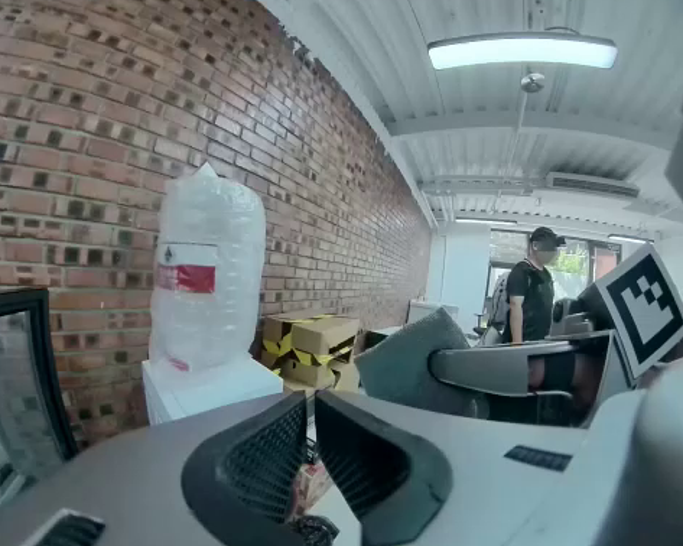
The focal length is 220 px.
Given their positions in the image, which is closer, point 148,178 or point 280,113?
point 148,178

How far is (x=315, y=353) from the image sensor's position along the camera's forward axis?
75.7 cm

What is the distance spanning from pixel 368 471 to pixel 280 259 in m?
0.981

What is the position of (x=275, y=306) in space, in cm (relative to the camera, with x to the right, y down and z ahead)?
(-31.1, 16.1, 98.5)

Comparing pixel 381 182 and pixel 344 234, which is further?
pixel 381 182

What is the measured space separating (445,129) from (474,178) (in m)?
1.471

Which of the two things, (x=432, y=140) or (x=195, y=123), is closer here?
(x=195, y=123)

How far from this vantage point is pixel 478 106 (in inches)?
67.86

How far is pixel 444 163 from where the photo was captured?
9.636ft

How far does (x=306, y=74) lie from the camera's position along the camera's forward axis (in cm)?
97.4

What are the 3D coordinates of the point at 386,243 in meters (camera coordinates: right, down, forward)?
(0.469, -0.309, 2.267)

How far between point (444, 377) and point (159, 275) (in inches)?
20.03

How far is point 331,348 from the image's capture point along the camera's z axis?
815mm

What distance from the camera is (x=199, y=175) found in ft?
1.222

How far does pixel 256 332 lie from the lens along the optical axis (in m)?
0.895

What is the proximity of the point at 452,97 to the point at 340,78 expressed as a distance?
4.049 ft

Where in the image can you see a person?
(532, 299)

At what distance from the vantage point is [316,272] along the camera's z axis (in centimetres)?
125.2
